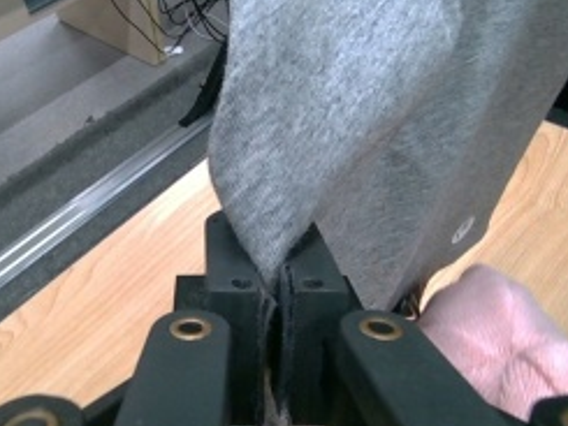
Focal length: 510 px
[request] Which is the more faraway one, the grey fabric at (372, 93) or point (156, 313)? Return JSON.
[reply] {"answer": "point (156, 313)"}
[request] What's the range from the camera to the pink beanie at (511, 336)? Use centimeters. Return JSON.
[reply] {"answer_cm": 18.3}
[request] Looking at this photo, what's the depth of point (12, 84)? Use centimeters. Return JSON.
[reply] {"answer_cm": 156.6}
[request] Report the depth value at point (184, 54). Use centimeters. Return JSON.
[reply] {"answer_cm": 169.8}
